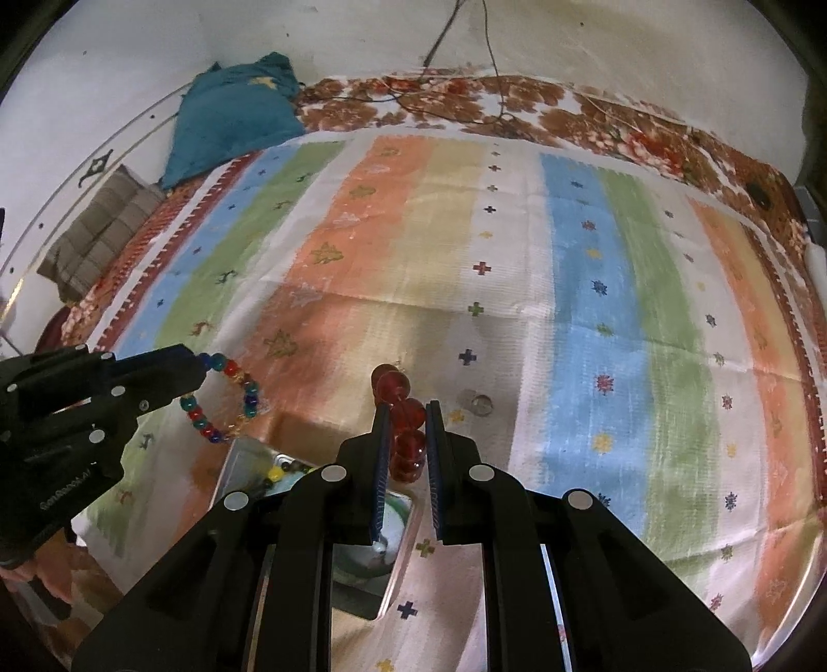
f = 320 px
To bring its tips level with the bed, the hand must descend 5.3 inches.
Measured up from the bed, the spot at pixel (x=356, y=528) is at 7.4 inches.
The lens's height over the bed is 10.4 inches.
